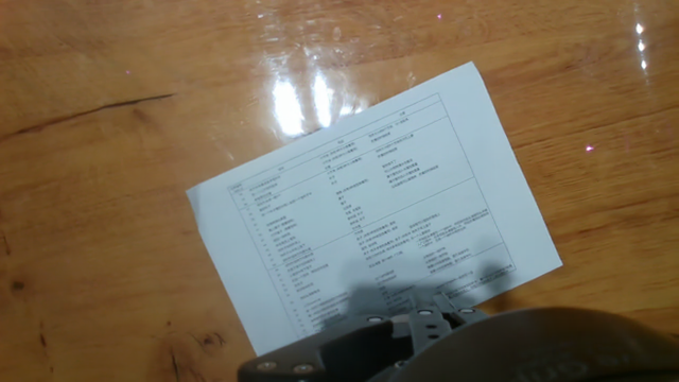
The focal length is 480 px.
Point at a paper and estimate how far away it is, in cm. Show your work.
Position in the image: (383, 210)
Opposite edges: (229, 292), (517, 163)
Span in the image = √((517 - 229)² + (292 - 163)²) = 316 px
Actual span ≈ 29.9 cm
Depth = focal length × actual span / span in the image = 480 × 29.9 / 316 = 45.4 cm
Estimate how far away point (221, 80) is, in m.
0.446
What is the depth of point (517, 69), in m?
0.453
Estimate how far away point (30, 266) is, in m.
0.446
